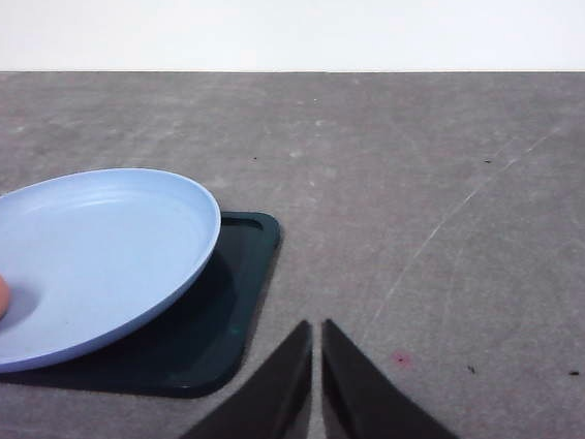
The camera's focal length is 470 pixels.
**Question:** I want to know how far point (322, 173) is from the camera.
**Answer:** 43.5 centimetres.

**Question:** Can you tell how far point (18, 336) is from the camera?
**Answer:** 27.3 centimetres.

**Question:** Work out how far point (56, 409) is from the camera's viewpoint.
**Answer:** 24.1 centimetres.

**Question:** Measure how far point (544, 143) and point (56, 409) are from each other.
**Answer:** 46.9 centimetres.

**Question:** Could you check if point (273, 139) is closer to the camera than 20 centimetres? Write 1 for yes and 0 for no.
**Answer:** 0

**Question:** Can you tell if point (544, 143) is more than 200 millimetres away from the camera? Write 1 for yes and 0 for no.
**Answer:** 1

